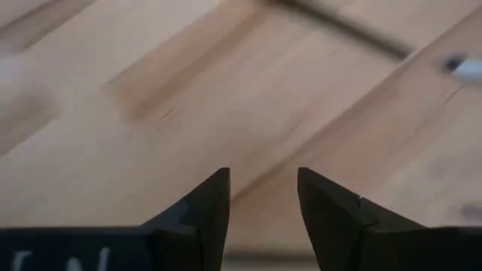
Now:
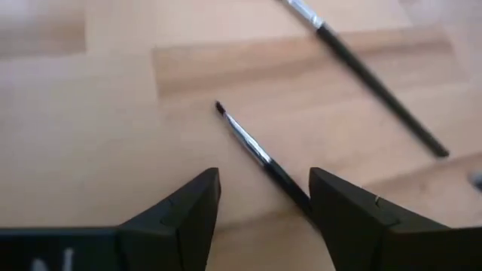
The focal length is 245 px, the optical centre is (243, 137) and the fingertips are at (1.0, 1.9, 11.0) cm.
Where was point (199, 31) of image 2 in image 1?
[137, 47]
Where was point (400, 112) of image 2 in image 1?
[352, 31]
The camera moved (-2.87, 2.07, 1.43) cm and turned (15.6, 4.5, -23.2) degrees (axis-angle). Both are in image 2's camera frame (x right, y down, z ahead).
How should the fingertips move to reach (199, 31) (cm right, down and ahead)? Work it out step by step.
In image 1: (137, 47)
Lens distortion: small
With the camera's turn undone = (137, 47) rotated by (-15.6, -4.5, 23.2) degrees = (153, 79)
Disparity in y = 79 - 31 = 48 px
Pixels from centre = 79 - 137 = -58 px
Depth = (focal length · move down - pixels from centre · move ahead) / disparity = (245 · 2.07 - (-58) · 1.43) / 48 = (507.15 - (-82.94)) / 48 = 590.09 / 48 = 12.3 cm
Right of the camera = (x - centre x) · depth / focal length = (199 - 243) · 12.3 / 245 = -2.2 cm
Down from the camera = (y - centre y) · depth / focal length = (31 - 137) · 12.3 / 245 = -5.3 cm
Offset = (right, down, depth) - fingertips = (-2.2, -5.3, 12.3) - (1.0, 1.9, 11.0) = (-3.2, -7.2, 1.3) cm
Between the fingers? no
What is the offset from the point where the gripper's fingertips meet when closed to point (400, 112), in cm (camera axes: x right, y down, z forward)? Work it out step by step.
In image 1: (352, 31)
Lens distortion: small
With the camera's turn undone = (352, 31) rotated by (-15.6, -4.5, 23.2) degrees = (342, 146)
Disparity in x = 342 - 400 = -58 px
Pixels from centre = 342 - 243 = 99 px
Depth = (focal length · move right - pixels from centre · move ahead) / disparity = (245 · (-2.87) - 99 · 1.43) / (-58) = (-703.15 - 141.57) / (-58) = -844.72 / (-58) = 14.6 cm
Right of the camera = (x - centre x) · depth / focal length = (400 - 243) · 14.6 / 245 = 9.4 cm
Down from the camera = (y - centre y) · depth / focal length = (112 - 137) · 14.6 / 245 = -1.5 cm
Offset = (right, down, depth) - fingertips = (9.4, -1.5, 14.6) - (1.0, 1.9, 11.0) = (8.4, -3.4, 3.6) cm
Between the fingers? no
